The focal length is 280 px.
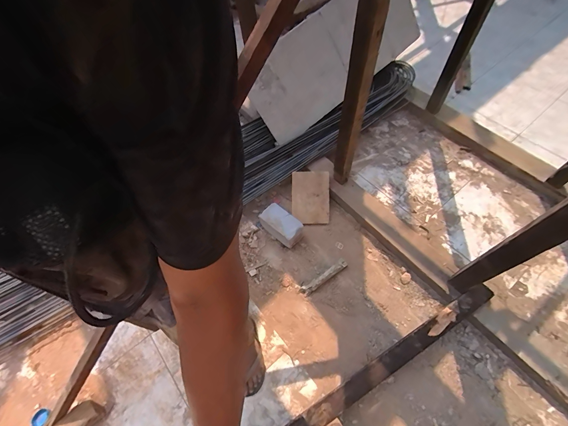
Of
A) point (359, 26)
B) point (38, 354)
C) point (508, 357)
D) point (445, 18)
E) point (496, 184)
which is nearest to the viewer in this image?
point (359, 26)

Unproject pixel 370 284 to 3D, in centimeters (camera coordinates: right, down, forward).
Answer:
(35.6, 29.5, 115.2)

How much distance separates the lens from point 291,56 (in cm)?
115.2

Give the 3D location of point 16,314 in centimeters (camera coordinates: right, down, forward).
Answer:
(-111.7, 42.3, 117.1)

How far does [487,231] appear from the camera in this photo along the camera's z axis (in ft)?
4.051

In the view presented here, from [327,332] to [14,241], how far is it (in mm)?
1062

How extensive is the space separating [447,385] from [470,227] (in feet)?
2.139

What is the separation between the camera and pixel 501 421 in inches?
34.93

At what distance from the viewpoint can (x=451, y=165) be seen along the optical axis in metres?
1.408

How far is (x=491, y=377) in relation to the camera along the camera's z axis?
95.5cm

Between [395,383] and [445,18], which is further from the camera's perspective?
[445,18]

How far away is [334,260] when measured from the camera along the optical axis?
3.983ft

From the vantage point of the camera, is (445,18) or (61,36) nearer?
(61,36)

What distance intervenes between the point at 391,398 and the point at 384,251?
54.1cm

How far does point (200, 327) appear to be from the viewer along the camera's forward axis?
0.277m

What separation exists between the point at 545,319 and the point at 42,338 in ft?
6.485

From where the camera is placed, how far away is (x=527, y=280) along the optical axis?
1.112 m

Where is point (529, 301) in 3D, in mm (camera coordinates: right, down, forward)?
(932, 338, 1065)

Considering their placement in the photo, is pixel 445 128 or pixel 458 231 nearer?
pixel 458 231

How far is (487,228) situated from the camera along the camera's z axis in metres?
1.235

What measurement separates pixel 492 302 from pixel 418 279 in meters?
0.251

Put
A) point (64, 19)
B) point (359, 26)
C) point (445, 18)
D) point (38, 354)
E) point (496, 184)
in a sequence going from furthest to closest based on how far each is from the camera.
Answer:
point (445, 18), point (496, 184), point (38, 354), point (359, 26), point (64, 19)

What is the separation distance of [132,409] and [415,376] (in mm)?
1018
